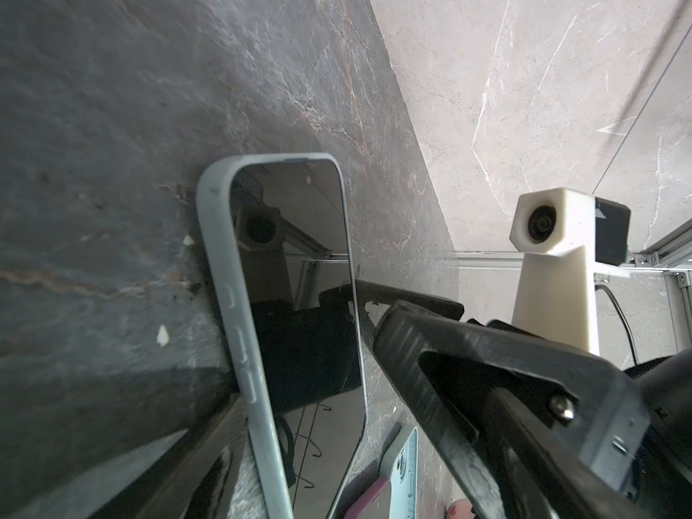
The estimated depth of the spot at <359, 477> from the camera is 7.7 inches.
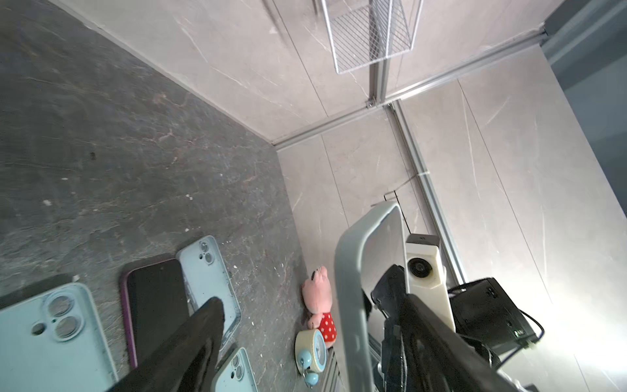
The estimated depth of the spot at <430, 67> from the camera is 27.9 inches.
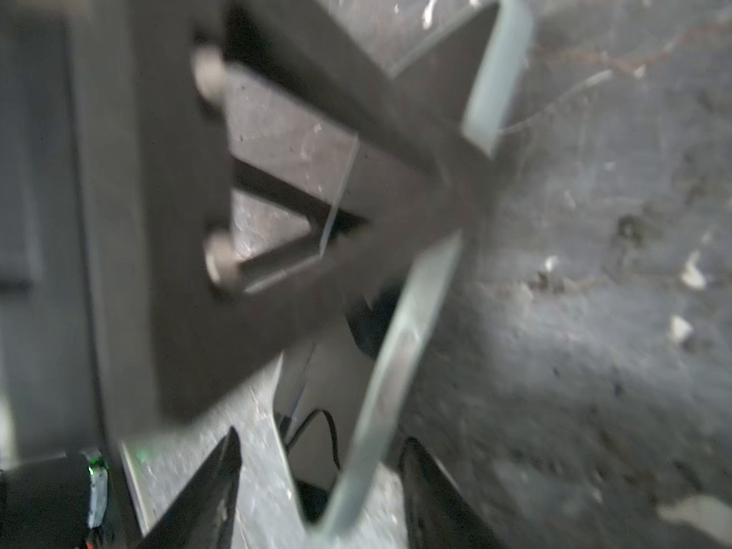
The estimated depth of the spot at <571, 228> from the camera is 4.1 inches.
